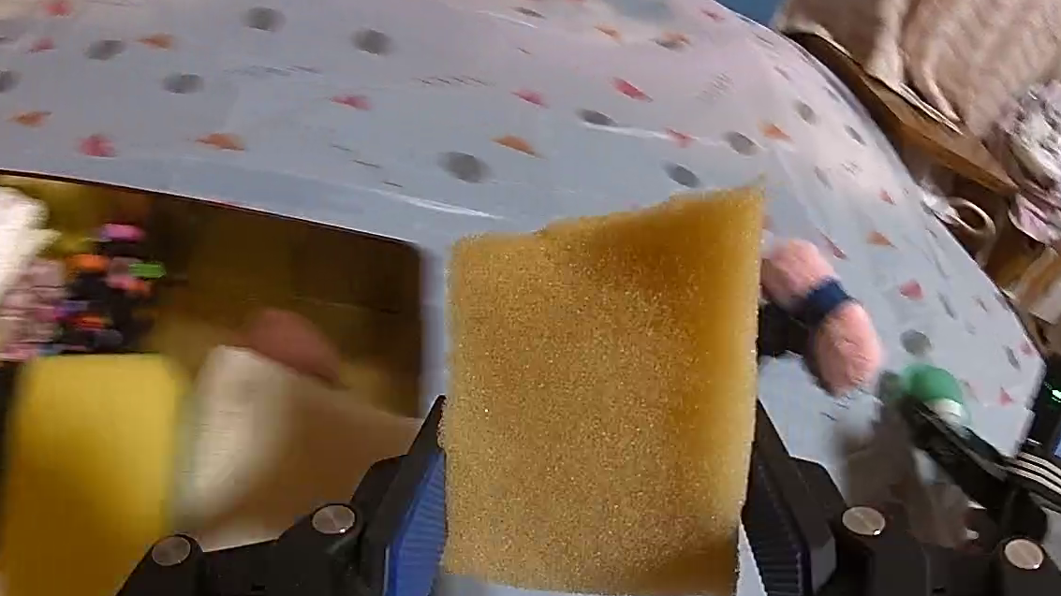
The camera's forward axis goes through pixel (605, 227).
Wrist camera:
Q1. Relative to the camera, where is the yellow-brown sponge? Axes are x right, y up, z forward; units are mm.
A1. (1, -24, 94)

